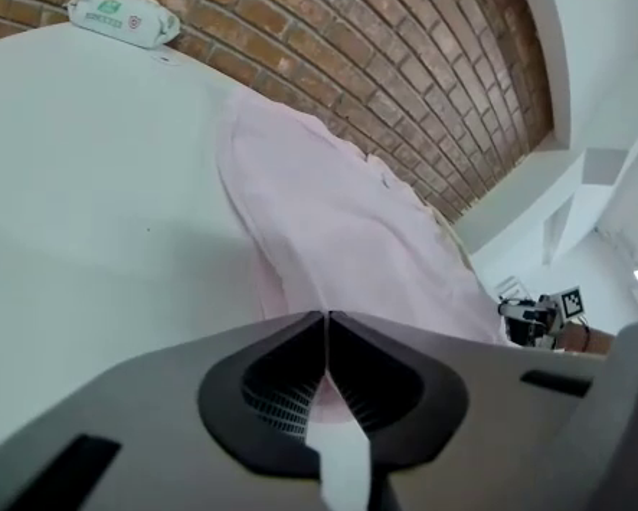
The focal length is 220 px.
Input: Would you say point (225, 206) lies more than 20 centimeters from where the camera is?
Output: Nope.
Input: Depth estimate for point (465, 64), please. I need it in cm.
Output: Roughly 36.4 centimeters.
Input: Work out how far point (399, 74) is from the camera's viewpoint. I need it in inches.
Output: Roughly 15.0 inches.
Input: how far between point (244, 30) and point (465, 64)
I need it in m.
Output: Roughly 0.559 meters.
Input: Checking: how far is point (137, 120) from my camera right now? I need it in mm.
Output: Roughly 134 millimeters.
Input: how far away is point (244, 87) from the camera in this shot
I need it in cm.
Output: Roughly 32.7 centimeters.
